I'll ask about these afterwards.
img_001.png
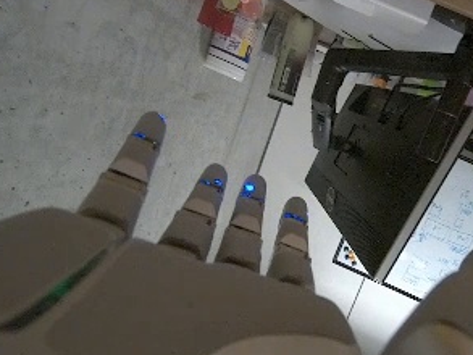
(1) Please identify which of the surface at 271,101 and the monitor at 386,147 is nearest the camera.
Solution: The monitor at 386,147.
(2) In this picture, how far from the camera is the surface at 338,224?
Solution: 85cm.
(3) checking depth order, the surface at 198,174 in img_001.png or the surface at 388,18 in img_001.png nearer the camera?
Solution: The surface at 388,18 in img_001.png.
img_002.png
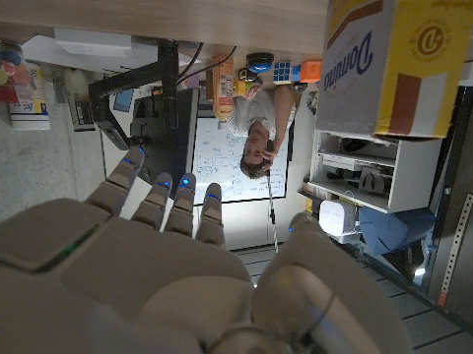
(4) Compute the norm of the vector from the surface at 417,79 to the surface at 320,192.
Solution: 235cm.
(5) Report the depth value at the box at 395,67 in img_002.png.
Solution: 14cm.
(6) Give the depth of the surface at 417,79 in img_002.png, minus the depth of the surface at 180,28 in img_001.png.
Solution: -65cm.
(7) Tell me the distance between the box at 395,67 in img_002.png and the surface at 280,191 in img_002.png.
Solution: 226cm.
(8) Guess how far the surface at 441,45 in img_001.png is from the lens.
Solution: 60cm.
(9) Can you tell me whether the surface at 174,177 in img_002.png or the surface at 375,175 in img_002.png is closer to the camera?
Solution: The surface at 174,177 in img_002.png.
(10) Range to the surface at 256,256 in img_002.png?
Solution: 241cm.
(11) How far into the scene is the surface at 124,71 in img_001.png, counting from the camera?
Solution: 68cm.
